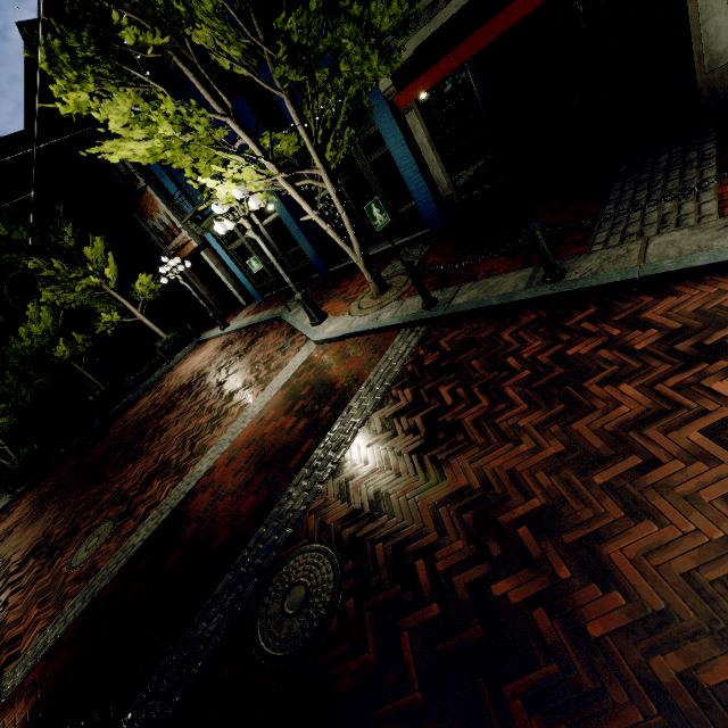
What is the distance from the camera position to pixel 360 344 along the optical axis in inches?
278

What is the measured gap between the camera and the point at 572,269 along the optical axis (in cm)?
477

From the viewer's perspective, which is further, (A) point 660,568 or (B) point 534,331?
(B) point 534,331

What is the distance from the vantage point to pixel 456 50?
5832 millimetres

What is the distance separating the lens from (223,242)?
15609 millimetres

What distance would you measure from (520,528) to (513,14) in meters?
6.80

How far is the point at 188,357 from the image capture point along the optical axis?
54.4 ft

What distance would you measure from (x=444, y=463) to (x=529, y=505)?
3.10ft

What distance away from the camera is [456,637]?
2443 millimetres

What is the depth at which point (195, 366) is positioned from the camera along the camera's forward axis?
1417 cm

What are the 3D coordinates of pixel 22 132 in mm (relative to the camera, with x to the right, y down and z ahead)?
(-19383, -13126, 20641)

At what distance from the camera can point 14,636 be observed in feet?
18.9

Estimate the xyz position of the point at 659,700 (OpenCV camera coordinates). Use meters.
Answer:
(1.44, 1.64, 1.78)

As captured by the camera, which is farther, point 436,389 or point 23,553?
point 23,553

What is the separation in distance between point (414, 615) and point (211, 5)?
751 cm

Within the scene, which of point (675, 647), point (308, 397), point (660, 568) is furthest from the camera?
point (308, 397)

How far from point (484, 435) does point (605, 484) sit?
1.14 metres

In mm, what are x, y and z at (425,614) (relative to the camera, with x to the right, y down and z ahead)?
(452, 1830, 2656)

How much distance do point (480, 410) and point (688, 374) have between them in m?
1.74

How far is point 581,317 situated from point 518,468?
2.10 m

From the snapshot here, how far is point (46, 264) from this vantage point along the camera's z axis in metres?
14.1

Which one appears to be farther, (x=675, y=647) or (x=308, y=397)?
(x=308, y=397)

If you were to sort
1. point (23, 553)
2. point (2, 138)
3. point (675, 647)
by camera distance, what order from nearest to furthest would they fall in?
point (675, 647) < point (23, 553) < point (2, 138)
